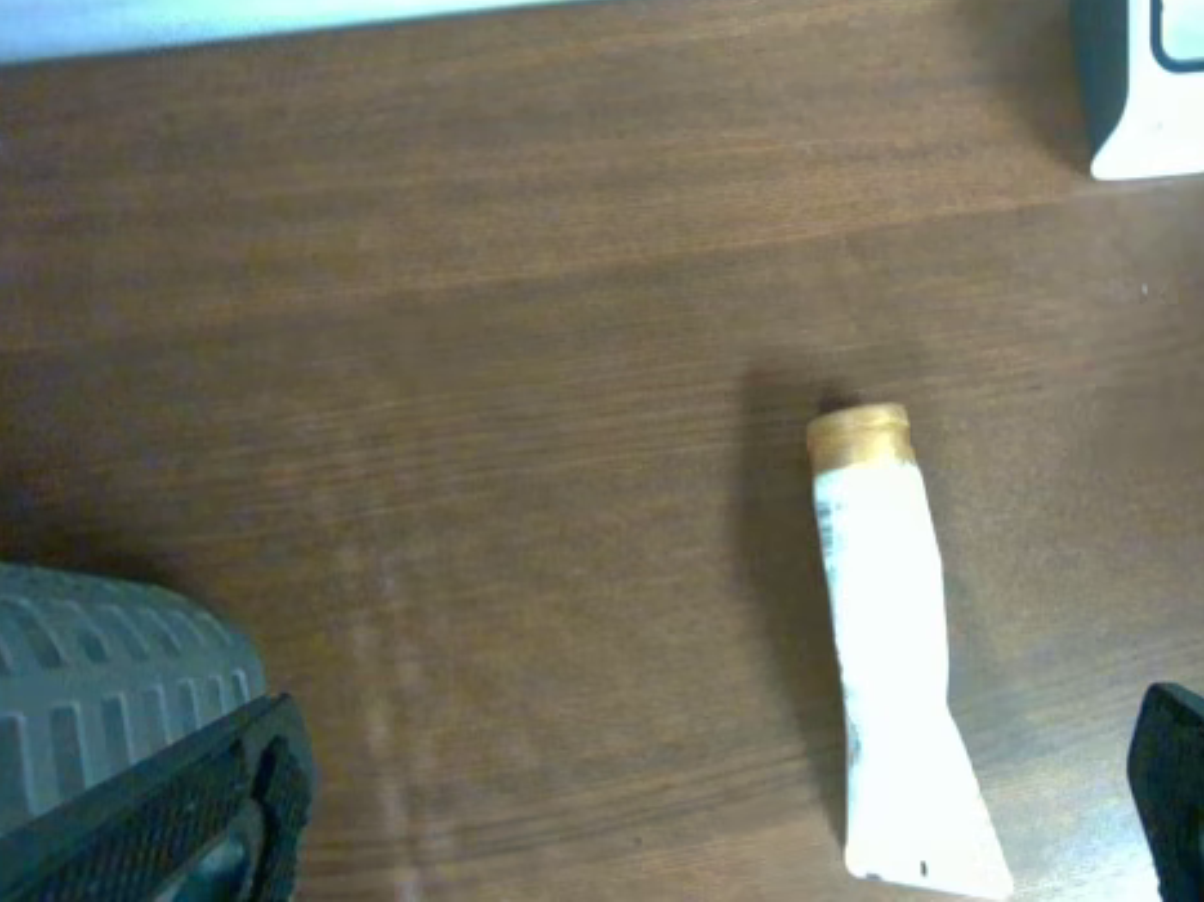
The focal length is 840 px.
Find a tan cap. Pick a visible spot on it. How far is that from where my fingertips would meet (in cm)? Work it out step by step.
Where the fingertips would meet: pixel (720, 736), depth ≈ 9.5 cm
Tan cap: pixel (854, 436), depth ≈ 38.3 cm
Forward = object depth − fingertip depth = 38.3 − 9.5 = 28.8 cm
Right of the fingertips ≈ 5.8 cm
Down from the fingertips ≈ -3.5 cm
Straight-line distance = √(forward² + right² + down²) = √(28.8² + 5.8² + (-3.5)²) = 29.6 cm
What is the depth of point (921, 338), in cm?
43.4
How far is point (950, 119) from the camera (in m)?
0.454
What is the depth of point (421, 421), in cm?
40.9
